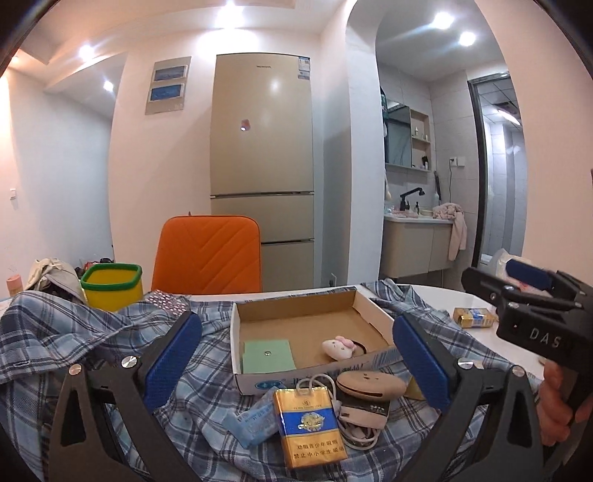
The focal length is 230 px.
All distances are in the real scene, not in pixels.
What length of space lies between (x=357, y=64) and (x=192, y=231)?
1.436 m

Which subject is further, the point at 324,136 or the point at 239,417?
the point at 324,136

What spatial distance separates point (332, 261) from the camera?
5.295ft

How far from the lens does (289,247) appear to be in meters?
1.182

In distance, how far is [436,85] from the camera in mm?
1583

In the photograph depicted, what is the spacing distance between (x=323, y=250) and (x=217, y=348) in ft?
4.958

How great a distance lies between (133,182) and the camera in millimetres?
1322

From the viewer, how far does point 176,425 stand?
16.4 cm

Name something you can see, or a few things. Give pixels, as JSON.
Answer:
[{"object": "shirt", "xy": [92, 344]}]

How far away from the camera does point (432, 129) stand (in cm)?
178.4

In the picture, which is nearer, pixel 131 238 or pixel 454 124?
pixel 131 238

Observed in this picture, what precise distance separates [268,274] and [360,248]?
593 millimetres

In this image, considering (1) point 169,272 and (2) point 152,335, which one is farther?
(1) point 169,272

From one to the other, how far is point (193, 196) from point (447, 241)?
1.973 metres

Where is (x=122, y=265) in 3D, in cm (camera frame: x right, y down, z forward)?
(-38.5, 4.0, 40.1)

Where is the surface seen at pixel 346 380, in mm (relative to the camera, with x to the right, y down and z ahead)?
(56, 146, 214)

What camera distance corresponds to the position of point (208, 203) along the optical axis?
1501 mm

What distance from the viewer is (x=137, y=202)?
1366 mm
